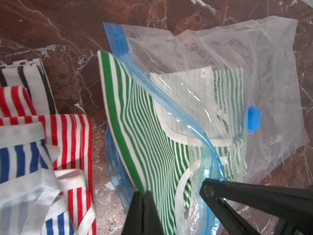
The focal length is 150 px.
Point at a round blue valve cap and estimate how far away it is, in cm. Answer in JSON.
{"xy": [253, 118], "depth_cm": 26.5}
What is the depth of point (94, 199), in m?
0.183
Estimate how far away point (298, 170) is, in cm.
38.2
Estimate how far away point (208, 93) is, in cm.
25.2
